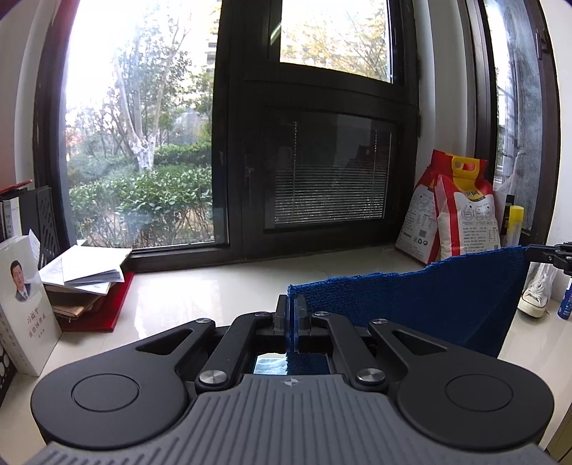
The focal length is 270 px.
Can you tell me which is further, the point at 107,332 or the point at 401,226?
the point at 401,226

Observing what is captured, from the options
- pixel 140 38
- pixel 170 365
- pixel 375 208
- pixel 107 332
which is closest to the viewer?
pixel 170 365

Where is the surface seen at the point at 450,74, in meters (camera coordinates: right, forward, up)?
(0.630, 0.791, 0.640)

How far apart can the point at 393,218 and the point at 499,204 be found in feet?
1.45

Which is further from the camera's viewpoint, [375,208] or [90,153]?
[375,208]

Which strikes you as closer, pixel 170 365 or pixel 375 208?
pixel 170 365

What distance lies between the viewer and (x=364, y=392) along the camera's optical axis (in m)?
0.05

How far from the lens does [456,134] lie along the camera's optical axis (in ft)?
2.88

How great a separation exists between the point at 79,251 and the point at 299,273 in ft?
2.26

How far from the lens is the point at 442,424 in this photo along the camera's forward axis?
40 mm

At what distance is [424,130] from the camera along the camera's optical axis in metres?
0.93

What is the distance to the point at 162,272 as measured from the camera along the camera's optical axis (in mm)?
773

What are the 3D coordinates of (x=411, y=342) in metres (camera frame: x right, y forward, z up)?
(0.041, 0.081, -0.037)

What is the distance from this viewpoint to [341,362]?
0.07 m

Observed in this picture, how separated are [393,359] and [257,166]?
2.533ft

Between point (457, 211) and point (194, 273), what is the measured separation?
812 millimetres

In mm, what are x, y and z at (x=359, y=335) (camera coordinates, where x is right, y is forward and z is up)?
(23, 87, -35)

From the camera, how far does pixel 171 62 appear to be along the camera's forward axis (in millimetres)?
648

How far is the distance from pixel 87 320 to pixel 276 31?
977 mm

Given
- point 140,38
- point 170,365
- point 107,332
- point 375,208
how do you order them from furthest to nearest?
point 375,208
point 140,38
point 107,332
point 170,365

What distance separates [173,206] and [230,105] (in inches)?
14.20

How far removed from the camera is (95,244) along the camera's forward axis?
0.73m

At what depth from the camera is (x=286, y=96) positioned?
0.75 meters
